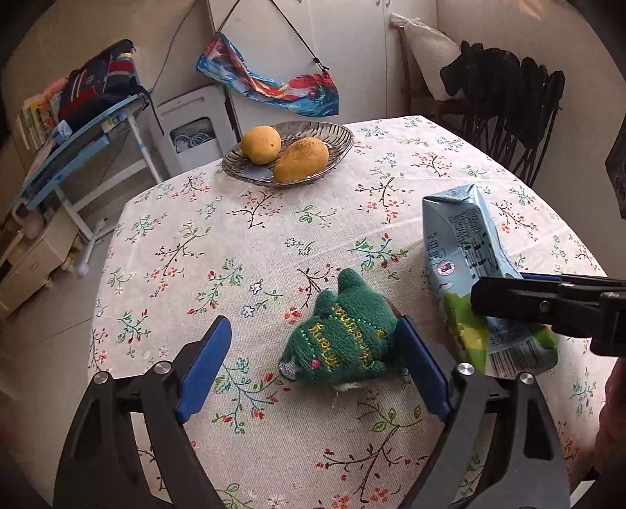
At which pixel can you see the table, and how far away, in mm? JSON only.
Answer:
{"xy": [235, 243], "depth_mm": 188}

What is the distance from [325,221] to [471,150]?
0.24m

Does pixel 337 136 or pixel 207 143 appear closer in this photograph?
pixel 337 136

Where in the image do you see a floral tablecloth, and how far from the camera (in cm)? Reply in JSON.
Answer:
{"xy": [274, 243], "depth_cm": 18.3}

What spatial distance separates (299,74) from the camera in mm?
818

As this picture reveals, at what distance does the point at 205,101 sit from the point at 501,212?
103.8cm

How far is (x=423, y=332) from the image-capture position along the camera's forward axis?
0.412ft

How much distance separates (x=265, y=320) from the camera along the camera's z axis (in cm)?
14.3

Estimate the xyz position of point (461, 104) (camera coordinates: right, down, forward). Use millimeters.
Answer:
(693, -692, 794)

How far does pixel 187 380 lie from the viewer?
0.07 meters

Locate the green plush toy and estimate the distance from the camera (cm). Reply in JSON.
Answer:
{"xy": [340, 337], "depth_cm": 10.3}

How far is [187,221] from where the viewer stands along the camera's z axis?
0.21 meters

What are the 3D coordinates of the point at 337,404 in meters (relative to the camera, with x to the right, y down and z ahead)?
(0.013, 0.077, 0.107)

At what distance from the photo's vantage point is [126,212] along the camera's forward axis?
0.24 meters

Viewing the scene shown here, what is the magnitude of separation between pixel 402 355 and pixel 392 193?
151 millimetres

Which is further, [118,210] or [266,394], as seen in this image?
[118,210]

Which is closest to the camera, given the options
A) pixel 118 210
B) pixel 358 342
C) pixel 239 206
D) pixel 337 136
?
pixel 358 342

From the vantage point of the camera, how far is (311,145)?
212mm

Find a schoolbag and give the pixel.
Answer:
[98,82]

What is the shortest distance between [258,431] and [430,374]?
91 mm

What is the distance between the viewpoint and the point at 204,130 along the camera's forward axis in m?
0.87
